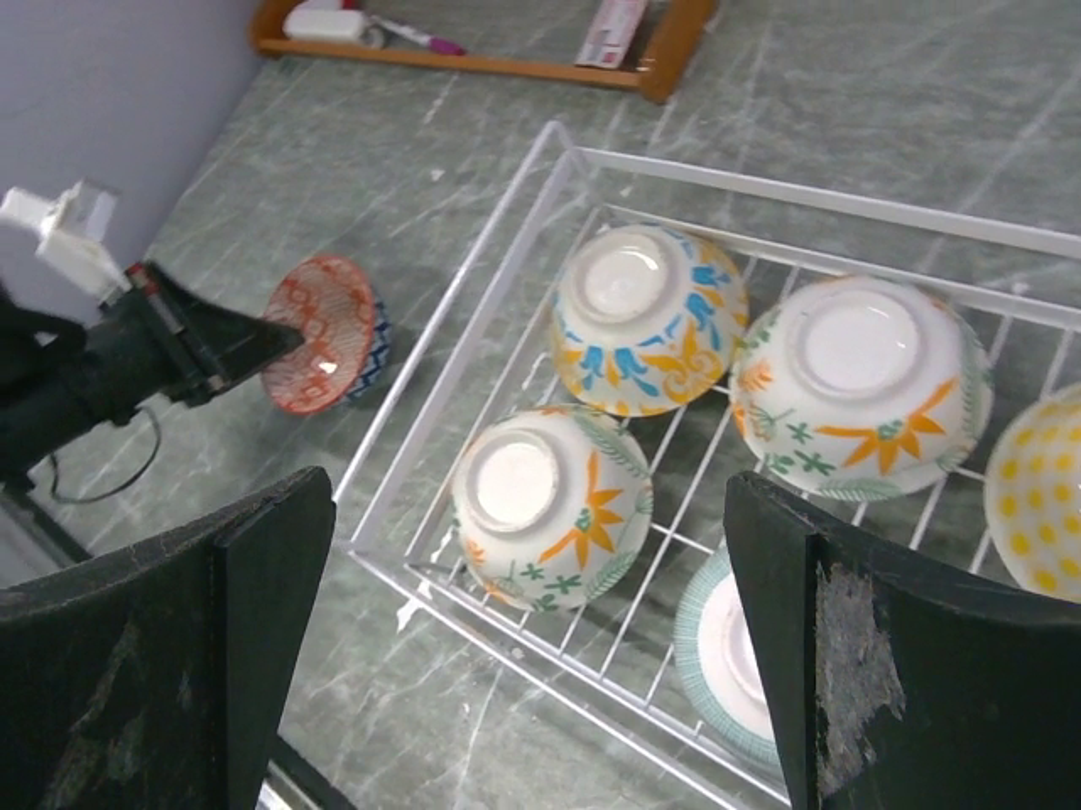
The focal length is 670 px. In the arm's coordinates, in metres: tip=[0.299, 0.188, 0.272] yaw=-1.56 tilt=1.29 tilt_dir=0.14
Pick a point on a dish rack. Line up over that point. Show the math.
Dish rack: pixel (629, 682)
Where the gripper would land: (699, 573)
Error right in the picture ≈ -0.059 m
Error up in the picture ≈ -0.049 m
Picture right, in the arm's axes = (cos(yaw), sin(yaw)) = (cos(-1.56), sin(-1.56)) = (0.011, -1.000)
Picture up, in the arm's axes = (-sin(yaw), cos(yaw)) = (1.000, 0.011)
Move = error right × picture right + error up × picture up = -0.059 × (0.011, -1.000) + (-0.049) × (1.000, 0.011) = (-0.050, 0.058) m
Target = tip + move = (0.299, 0.188) + (-0.050, 0.058) = (0.249, 0.246) m
Distance to move = √((-0.050)² + 0.058²) = 0.077 m
Lined up before the move (within 0.02 m)? 0.077 ≥ 0.02, so no
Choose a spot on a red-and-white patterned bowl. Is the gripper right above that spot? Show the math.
Red-and-white patterned bowl: pixel (325, 299)
Where the gripper would land: (699, 573)
Error right in the picture ≈ -0.275 m
Error up in the picture ≈ 0.219 m
Picture right, in the arm's axes = (cos(yaw), sin(yaw)) = (cos(-1.56), sin(-1.56)) = (0.011, -1.000)
Picture up, in the arm's axes = (-sin(yaw), cos(yaw)) = (1.000, 0.011)
Move = error right × picture right + error up × picture up = -0.275 × (0.011, -1.000) + 0.219 × (1.000, 0.011) = (0.216, 0.277) m
Target = tip + move = (0.299, 0.188) + (0.216, 0.277) = (0.515, 0.465) m
Distance to move = √(0.216² + 0.277²) = 0.351 m
Lined up (within 0.02 m)? 0.351 ≥ 0.02, so no
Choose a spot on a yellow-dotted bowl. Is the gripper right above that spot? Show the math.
Yellow-dotted bowl: pixel (1034, 468)
Where the gripper would land: (699, 573)
Error right in the picture ≈ 0.141 m
Error up in the picture ≈ 0.036 m
Picture right, in the arm's axes = (cos(yaw), sin(yaw)) = (cos(-1.56), sin(-1.56)) = (0.011, -1.000)
Picture up, in the arm's axes = (-sin(yaw), cos(yaw)) = (1.000, 0.011)
Move = error right × picture right + error up × picture up = 0.141 × (0.011, -1.000) + 0.036 × (1.000, 0.011) = (0.038, -0.141) m
Target = tip + move = (0.299, 0.188) + (0.038, -0.141) = (0.337, 0.047) m
Distance to move = √(0.038² + (-0.141)²) = 0.146 m
Lined up (within 0.02 m)? 0.146 ≥ 0.02, so no
